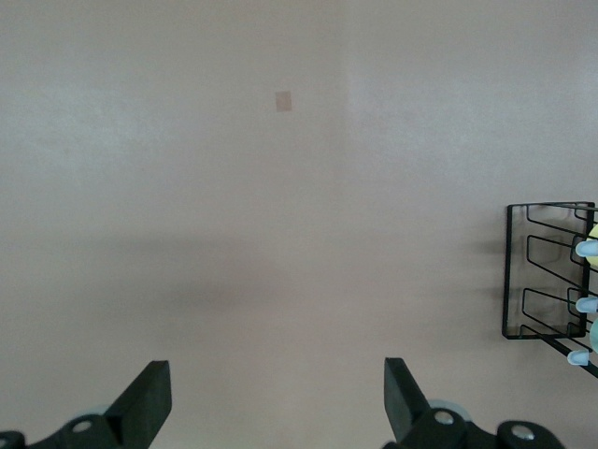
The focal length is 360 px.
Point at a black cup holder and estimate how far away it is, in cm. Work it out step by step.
Position in the image: (547, 282)
Endpoints: (549, 203), (549, 344)
Size in the image = 344 − 203 = 141 px
Physical size ≈ 22.8 cm
Depth = focal length × physical size ÷ size in the image = 360 × 22.8 ÷ 141 = 58.2 cm
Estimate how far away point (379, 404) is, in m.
0.635
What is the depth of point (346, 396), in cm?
63.5
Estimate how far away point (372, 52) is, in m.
0.550
